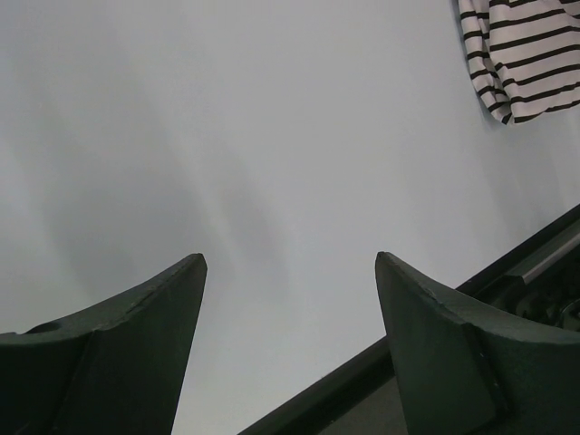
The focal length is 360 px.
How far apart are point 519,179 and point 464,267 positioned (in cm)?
11.7

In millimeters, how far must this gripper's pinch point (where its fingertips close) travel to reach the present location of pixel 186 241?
105

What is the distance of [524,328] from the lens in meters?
0.070

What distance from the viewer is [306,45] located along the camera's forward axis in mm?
267

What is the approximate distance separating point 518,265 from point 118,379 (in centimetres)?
39.4

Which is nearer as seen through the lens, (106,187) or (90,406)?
(90,406)

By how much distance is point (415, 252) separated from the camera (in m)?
0.304

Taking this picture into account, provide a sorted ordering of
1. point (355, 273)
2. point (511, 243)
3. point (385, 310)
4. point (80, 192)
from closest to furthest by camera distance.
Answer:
point (385, 310)
point (80, 192)
point (355, 273)
point (511, 243)

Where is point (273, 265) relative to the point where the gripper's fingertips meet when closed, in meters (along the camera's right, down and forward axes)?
(-0.011, 0.015, 0.105)

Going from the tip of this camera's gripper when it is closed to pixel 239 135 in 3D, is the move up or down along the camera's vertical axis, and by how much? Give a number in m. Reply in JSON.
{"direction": "up", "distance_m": 0.077}

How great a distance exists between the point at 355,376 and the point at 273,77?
0.244m

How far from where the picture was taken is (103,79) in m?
0.212

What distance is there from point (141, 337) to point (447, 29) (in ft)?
1.191

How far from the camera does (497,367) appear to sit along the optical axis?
61 millimetres

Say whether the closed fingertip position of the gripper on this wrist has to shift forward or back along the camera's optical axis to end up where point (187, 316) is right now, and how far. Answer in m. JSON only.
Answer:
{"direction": "back", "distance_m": 0.025}

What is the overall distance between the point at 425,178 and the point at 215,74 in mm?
194

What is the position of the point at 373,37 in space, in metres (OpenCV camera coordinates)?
(0.069, -0.153, 0.291)

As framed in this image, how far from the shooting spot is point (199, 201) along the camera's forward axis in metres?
0.235

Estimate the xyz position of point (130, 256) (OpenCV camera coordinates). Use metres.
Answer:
(-0.099, 0.022, 0.217)

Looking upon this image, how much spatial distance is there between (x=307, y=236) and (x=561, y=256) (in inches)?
11.69

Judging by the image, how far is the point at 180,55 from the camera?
0.755ft

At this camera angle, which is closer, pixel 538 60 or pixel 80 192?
pixel 80 192

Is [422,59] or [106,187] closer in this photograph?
[106,187]

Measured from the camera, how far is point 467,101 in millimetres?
330

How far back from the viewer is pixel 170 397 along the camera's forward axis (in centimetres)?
10.8

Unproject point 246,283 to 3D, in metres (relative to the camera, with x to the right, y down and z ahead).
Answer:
(-0.031, 0.044, 0.246)

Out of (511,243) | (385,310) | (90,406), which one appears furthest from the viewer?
(511,243)
